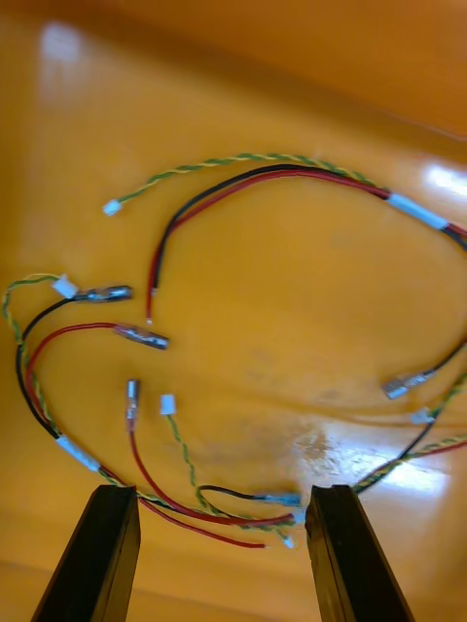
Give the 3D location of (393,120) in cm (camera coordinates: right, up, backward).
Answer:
(5.6, 6.4, -12.7)

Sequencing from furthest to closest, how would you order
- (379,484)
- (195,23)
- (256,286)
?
1. (379,484)
2. (256,286)
3. (195,23)

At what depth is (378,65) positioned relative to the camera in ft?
0.40

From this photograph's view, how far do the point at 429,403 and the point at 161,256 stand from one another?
0.13m

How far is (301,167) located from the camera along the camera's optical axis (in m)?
0.13

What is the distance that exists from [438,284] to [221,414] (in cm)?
10.4

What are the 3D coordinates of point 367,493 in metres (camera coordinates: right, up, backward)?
(0.070, -0.091, -0.189)

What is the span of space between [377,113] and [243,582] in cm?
23.9

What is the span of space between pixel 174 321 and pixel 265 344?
0.125 feet

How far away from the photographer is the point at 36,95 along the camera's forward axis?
0.12 meters

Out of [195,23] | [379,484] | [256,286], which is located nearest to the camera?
[195,23]

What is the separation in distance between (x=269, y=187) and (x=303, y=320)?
0.05 meters

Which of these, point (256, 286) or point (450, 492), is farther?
point (450, 492)

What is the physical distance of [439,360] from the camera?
0.529ft

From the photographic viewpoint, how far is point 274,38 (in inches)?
4.68

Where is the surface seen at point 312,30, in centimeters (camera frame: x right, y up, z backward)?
(2.7, 8.7, -11.8)

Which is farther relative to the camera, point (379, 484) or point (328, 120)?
point (379, 484)

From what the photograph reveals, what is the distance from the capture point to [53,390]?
166mm

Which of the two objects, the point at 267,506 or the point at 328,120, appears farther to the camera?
the point at 267,506

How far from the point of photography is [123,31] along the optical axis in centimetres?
11.8

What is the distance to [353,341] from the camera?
0.16 metres

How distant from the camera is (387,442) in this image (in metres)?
0.18
